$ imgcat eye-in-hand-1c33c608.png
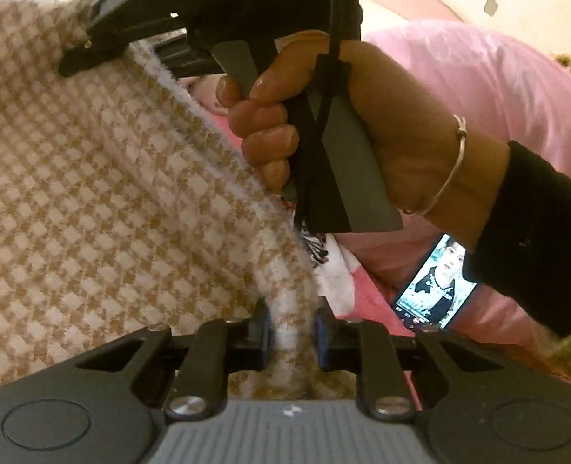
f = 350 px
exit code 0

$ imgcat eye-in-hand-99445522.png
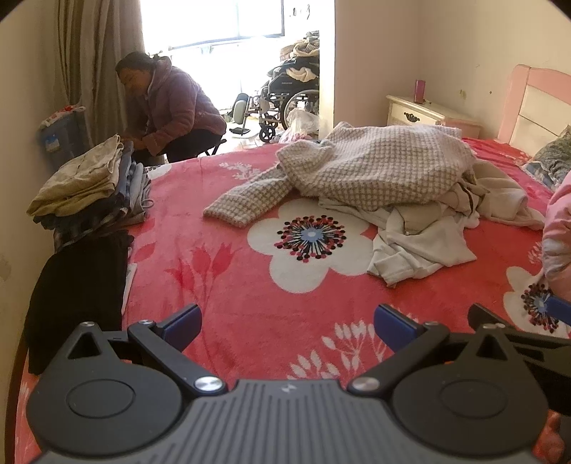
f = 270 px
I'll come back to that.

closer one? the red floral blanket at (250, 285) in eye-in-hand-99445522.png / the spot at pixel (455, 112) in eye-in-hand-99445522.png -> the red floral blanket at (250, 285) in eye-in-hand-99445522.png
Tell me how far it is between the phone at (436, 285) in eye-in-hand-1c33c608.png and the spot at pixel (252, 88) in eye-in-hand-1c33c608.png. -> 306 mm
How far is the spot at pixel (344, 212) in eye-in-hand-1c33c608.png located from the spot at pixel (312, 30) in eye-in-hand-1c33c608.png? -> 86 mm
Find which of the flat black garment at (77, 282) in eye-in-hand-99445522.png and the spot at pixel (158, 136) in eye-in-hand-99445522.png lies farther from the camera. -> the spot at pixel (158, 136) in eye-in-hand-99445522.png
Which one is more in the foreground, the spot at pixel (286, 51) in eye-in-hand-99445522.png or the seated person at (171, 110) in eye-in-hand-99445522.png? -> the seated person at (171, 110) in eye-in-hand-99445522.png
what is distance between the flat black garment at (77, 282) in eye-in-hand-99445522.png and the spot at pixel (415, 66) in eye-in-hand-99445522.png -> 2303 mm
